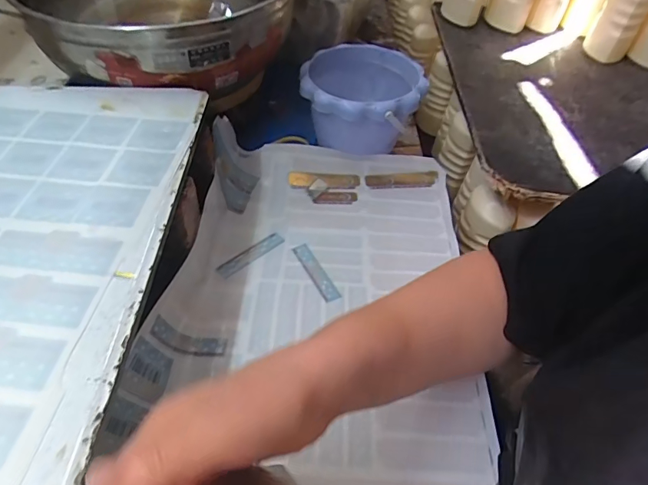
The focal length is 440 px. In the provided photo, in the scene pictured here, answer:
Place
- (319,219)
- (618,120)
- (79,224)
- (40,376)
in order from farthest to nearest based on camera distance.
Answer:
(618,120), (319,219), (79,224), (40,376)

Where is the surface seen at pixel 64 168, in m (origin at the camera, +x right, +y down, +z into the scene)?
(-0.226, -0.064, 0.385)

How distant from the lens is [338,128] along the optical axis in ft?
1.73

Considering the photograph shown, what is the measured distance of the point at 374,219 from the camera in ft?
1.76

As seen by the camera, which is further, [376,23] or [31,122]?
[376,23]

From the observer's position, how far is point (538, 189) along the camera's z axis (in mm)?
563

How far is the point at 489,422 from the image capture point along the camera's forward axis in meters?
0.38

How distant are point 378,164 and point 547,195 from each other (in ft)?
0.72

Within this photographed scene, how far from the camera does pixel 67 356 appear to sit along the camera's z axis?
0.910 ft

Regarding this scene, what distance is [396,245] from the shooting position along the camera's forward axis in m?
0.51

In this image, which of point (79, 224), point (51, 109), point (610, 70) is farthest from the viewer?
point (610, 70)

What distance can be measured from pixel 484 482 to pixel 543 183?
37.8 cm

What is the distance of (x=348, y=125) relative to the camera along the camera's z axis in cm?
51.7

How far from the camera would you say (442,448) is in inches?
14.56

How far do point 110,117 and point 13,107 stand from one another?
101 mm

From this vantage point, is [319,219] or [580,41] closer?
[319,219]

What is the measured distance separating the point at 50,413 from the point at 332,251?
31.3 centimetres

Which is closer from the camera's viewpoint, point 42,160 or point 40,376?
point 40,376

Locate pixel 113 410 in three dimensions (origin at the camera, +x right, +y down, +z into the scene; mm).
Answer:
(-164, 130, 343)

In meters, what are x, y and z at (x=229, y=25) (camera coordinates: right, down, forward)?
(-0.093, -0.212, 0.432)

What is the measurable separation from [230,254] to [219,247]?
0.01m

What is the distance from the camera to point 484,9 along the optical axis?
101.0 centimetres

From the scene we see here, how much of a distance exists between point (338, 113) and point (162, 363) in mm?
319
